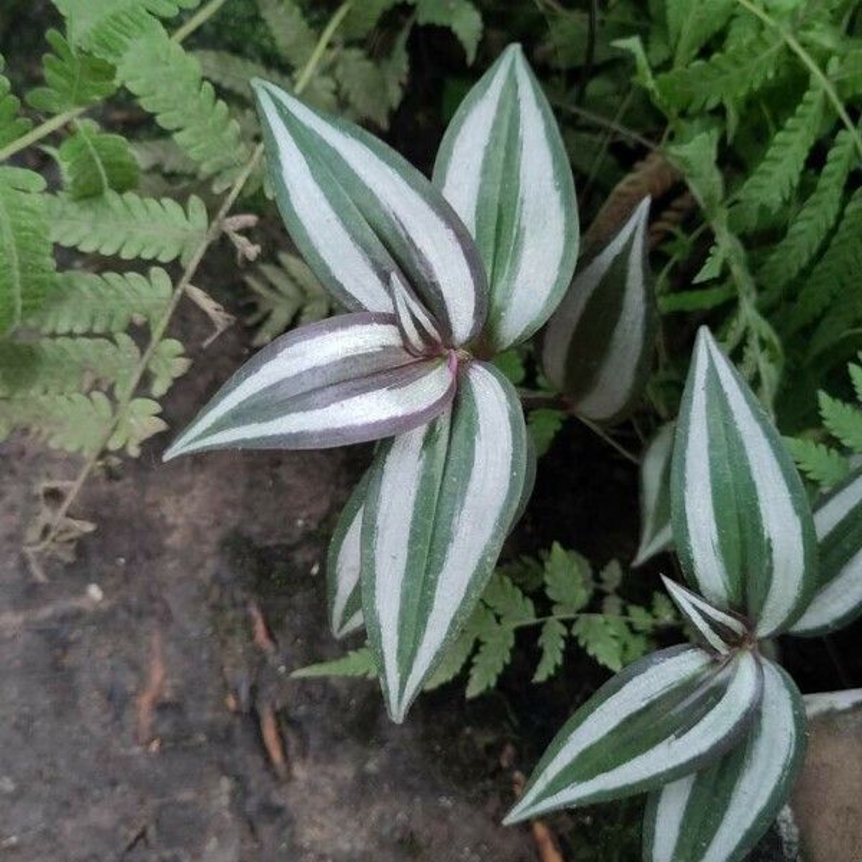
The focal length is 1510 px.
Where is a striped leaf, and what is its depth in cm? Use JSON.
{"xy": [437, 529], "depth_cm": 25.0}
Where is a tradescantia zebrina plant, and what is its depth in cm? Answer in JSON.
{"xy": [413, 351], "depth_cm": 25.8}
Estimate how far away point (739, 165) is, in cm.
33.7
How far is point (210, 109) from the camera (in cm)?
28.1
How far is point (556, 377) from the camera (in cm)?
30.2
